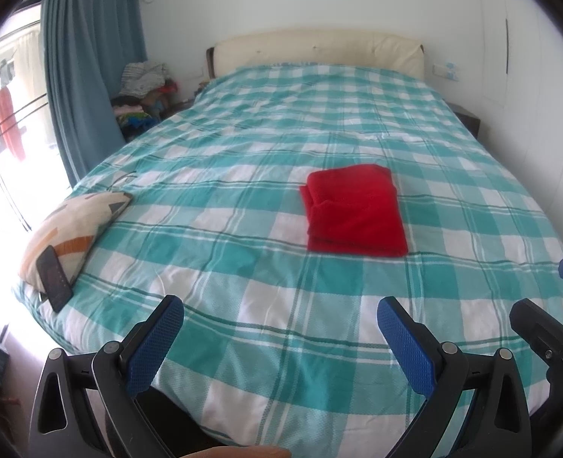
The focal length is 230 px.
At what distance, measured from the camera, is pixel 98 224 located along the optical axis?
0.471 m

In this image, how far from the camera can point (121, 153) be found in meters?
0.877

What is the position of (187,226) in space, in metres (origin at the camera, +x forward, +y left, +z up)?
(0.474, 0.201, 0.005)

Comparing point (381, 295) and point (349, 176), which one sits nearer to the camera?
point (381, 295)

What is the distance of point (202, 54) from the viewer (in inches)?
62.42

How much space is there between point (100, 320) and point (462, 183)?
2.879ft

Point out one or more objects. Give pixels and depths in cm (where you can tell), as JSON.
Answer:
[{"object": "red garment", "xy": [354, 210], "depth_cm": 40.4}, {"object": "bed", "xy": [244, 282], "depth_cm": 35.9}, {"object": "patterned pillow", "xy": [75, 225]}, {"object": "dark phone", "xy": [54, 278]}]

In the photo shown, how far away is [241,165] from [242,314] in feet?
1.425

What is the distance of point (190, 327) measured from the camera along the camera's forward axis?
0.967 ft

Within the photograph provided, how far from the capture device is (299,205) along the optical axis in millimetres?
487

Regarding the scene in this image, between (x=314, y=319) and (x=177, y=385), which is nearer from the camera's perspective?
(x=177, y=385)

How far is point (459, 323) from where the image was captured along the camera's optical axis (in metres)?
0.254

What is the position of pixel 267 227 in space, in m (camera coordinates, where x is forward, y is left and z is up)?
(0.452, 0.028, 0.004)

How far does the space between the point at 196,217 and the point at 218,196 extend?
0.076 meters

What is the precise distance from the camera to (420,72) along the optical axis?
3.933 ft

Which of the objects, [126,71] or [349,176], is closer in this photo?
[349,176]

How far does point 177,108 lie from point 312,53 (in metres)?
1.340

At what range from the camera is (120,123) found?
149.5 centimetres
